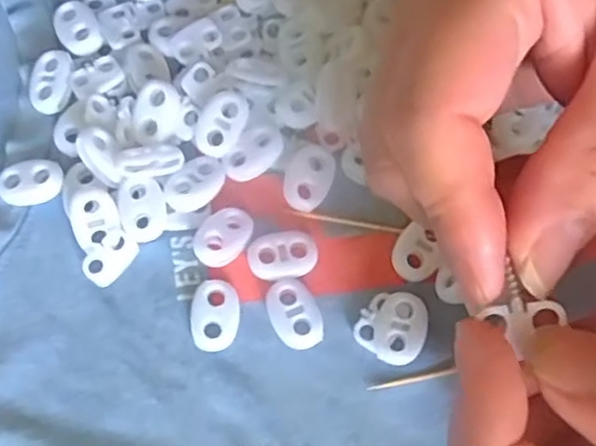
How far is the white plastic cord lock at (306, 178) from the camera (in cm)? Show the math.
Edge pixels: (308, 143), (308, 212)
Actual size: about 2.3 cm
Size in the image = 212 - 143 = 69 px
Focal length: about 660 px
Distance = focal length * actual size / size in the image = 660 * 2.3 / 69 = 22.0 cm
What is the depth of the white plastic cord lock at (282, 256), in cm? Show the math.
Edge pixels: (246, 255), (318, 255)
Actual size: about 2.3 cm
Size in the image = 318 - 246 = 72 px
Distance = focal length * actual size / size in the image = 660 * 2.3 / 72 = 21.1 cm
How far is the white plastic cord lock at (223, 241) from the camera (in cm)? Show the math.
Edge pixels: (193, 237), (251, 237)
Actual size: about 1.9 cm
Size in the image = 251 - 193 = 58 px
Distance = focal length * actual size / size in the image = 660 * 1.9 / 58 = 21.6 cm
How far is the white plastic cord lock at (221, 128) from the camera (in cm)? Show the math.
Edge pixels: (235, 92), (206, 155)
Actual size: about 2.3 cm
Size in the image = sqrt((235 - 206)^2 + (155 - 92)^2) = 69 px
Distance = focal length * actual size / size in the image = 660 * 2.3 / 69 = 22.0 cm
